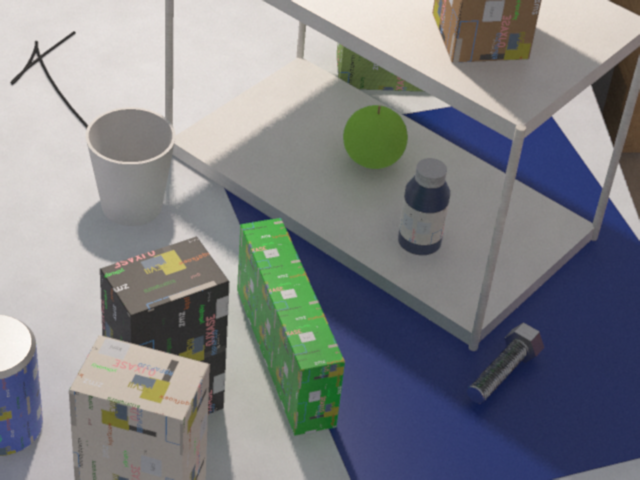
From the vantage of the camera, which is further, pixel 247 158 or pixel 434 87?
pixel 247 158

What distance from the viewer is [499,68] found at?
4.206ft

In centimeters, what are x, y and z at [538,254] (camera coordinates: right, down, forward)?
(22.3, 1.5, 148.9)

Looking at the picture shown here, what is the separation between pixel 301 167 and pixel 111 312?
390 mm

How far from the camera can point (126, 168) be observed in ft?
4.70

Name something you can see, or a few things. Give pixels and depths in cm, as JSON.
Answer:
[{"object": "cup", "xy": [131, 182], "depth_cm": 144.9}]

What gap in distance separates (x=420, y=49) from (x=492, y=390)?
1.055 feet

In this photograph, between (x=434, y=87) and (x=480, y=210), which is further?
(x=480, y=210)

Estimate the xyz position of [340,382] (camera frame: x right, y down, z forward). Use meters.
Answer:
(0.018, 0.125, 1.284)

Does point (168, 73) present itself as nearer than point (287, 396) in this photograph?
No

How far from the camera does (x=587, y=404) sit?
4.497 feet

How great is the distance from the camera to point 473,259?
1477 millimetres

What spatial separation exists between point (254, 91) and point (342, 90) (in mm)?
101

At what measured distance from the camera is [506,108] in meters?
1.24

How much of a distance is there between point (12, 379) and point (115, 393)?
0.15 m

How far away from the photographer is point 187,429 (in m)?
1.11

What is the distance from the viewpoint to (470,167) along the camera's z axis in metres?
1.58

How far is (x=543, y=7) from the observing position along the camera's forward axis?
1.36 m
